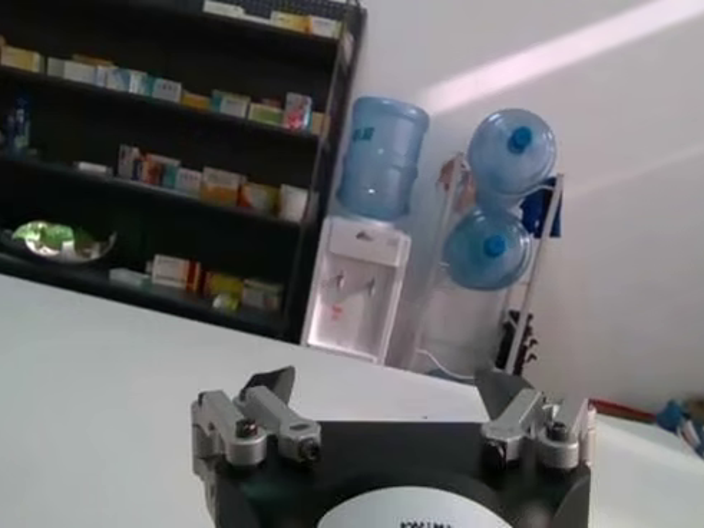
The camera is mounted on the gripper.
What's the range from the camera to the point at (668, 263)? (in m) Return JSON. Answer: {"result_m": 1.84}
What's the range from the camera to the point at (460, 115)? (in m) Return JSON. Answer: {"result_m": 1.82}
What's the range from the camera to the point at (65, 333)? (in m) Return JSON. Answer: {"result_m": 0.56}
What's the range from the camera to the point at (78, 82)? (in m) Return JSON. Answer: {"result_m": 1.71}
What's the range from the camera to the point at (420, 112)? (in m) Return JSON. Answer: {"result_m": 1.55}
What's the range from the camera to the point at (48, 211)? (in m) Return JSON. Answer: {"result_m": 2.03}
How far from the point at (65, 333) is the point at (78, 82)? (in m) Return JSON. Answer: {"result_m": 1.51}
